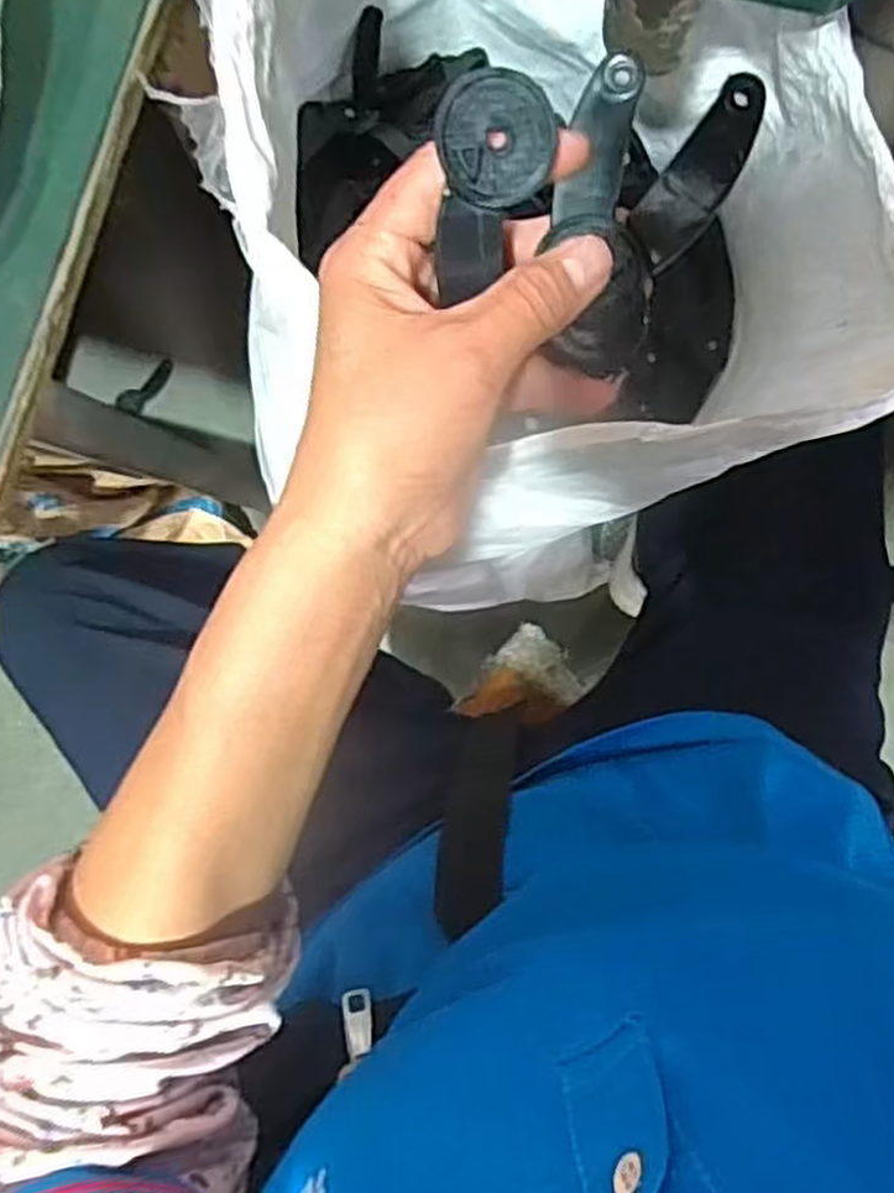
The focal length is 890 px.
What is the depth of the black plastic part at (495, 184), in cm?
25.7
